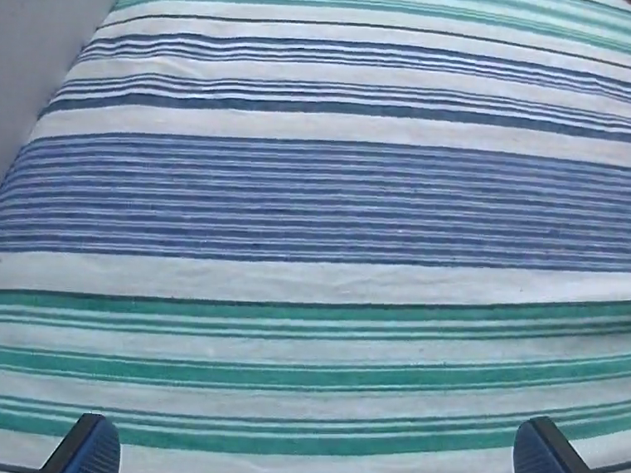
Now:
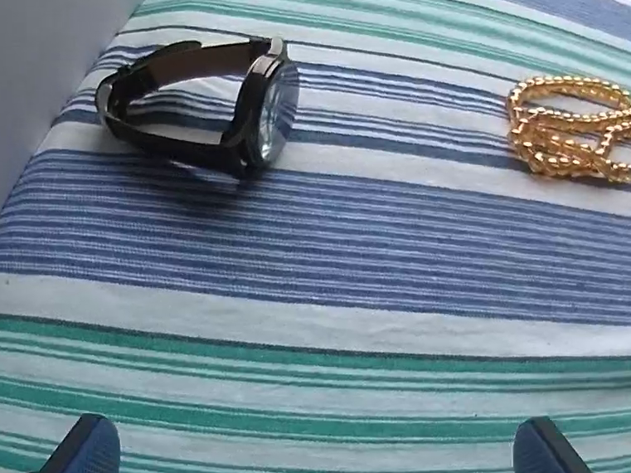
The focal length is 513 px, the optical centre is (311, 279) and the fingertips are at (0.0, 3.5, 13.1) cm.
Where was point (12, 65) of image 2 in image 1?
out of view
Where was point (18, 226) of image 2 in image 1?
[10, 209]
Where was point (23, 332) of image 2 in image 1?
[16, 304]
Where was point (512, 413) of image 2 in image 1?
[484, 360]
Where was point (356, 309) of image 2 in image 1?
[322, 264]
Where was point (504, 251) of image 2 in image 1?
[471, 201]
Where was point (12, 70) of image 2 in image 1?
out of view
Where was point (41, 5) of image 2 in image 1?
[21, 7]
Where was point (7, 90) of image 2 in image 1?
out of view
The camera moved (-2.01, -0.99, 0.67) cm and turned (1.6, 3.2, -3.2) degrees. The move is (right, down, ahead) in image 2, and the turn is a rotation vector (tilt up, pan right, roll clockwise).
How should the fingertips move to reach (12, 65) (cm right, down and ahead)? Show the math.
Match in image 1: out of view, so can't triangulate
Depth ~ 14.8 cm
Right of the camera ~ -10.6 cm
Down from the camera ~ -7.6 cm
From the fingertips = (right, down, depth) - fingertips = (-10.6, -7.6, 14.8) - (0.0, 3.5, 13.1) = (-10.6, -11.1, 1.7) cm
Between the fingers? no
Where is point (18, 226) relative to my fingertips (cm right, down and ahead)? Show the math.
Match in image 1: (10, 209)
Lens distortion: too large to triangulate
Depth ~ 16.0 cm
Right of the camera ~ -10.4 cm
Down from the camera ~ -1.9 cm
From the fingertips = (right, down, depth) - fingertips = (-10.4, -1.9, 16.0) - (0.0, 3.5, 13.1) = (-10.4, -5.4, 2.9) cm
Between the fingers? no
